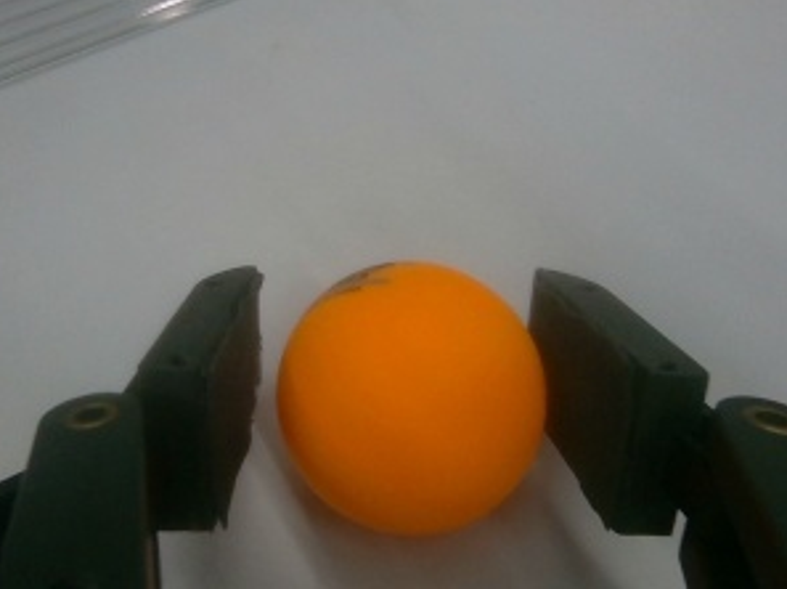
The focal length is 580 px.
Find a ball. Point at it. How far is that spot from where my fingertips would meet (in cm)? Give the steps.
Where the fingertips would meet: pixel (386, 304), depth ≈ 11.2 cm
Ball: pixel (412, 396), depth ≈ 6.9 cm
Forward = object depth − fingertip depth = 6.9 − 11.2 = -4.3 cm
Right of the fingertips ≈ 0.0 cm
Down from the fingertips ≈ 0.9 cm
Straight-line distance = √(forward² + right² + down²) = √((-4.3)² + 0.0² + 0.9²) = 4.4 cm
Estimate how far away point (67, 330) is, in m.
0.123
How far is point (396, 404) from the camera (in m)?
0.071
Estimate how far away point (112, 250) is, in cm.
13.4
